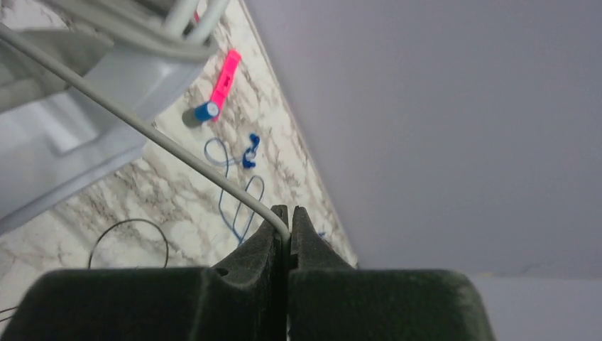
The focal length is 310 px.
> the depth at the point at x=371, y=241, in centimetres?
82.3 centimetres
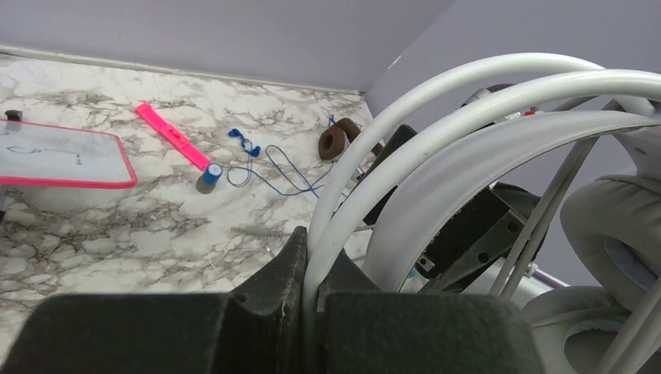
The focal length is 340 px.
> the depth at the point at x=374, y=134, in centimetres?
11.4 centimetres
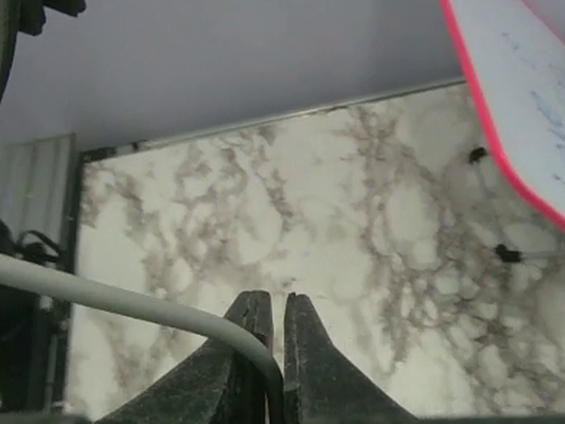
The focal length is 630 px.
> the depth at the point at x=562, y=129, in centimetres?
48.3 centimetres
